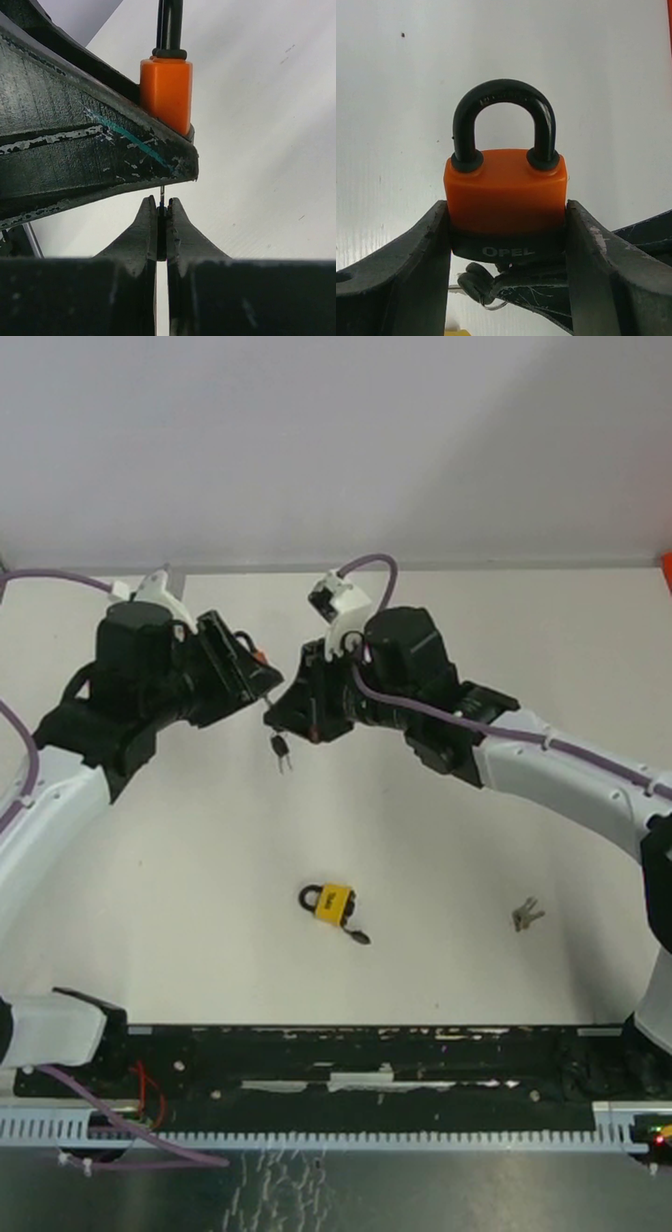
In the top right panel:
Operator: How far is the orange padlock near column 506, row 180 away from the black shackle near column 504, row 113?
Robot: Looks like 319 mm.
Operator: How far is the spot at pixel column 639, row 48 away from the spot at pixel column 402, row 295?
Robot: Looks like 640 mm.
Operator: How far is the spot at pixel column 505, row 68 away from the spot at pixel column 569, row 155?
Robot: Looks like 152 mm.
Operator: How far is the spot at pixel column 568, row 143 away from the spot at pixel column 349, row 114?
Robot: Looks like 289 mm.
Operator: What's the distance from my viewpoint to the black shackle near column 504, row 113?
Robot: About 427 mm from the camera.
